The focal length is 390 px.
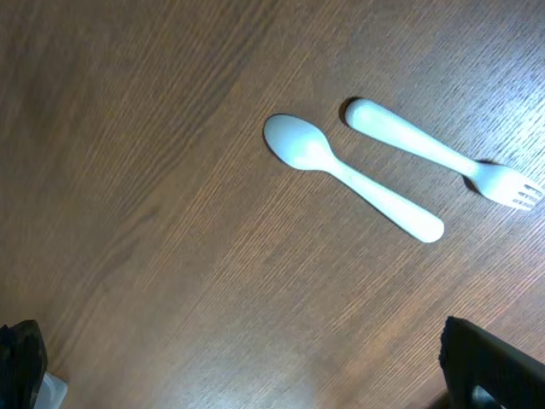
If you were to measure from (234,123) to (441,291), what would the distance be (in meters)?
0.22

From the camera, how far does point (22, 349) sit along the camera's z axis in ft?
0.26

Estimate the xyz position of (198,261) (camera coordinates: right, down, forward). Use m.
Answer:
(-0.064, 0.049, 0.332)

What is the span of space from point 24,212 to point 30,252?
39 mm

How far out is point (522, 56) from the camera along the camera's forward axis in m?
0.28

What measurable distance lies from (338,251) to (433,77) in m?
0.15

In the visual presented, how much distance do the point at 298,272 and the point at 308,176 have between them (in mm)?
84

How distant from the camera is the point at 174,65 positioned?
0.905 feet

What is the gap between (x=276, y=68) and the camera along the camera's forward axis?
10.90 inches

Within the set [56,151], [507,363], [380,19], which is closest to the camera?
[507,363]

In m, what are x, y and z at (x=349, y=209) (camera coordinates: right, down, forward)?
(0.059, 0.004, 0.314)

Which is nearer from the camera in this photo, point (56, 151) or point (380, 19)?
point (380, 19)

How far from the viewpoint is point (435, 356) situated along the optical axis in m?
0.36

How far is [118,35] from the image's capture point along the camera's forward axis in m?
0.27

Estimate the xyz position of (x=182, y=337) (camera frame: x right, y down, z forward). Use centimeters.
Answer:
(-8.5, 12.4, 36.1)

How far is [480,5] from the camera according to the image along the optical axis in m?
0.26

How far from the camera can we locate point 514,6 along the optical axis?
0.867 ft

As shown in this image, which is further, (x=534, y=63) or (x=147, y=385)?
(x=147, y=385)

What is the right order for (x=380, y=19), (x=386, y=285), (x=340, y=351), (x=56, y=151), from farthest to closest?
(x=340, y=351)
(x=386, y=285)
(x=56, y=151)
(x=380, y=19)

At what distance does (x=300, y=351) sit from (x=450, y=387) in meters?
0.28

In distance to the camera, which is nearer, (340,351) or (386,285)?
(386,285)

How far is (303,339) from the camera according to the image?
359 millimetres

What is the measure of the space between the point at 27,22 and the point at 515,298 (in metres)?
0.44
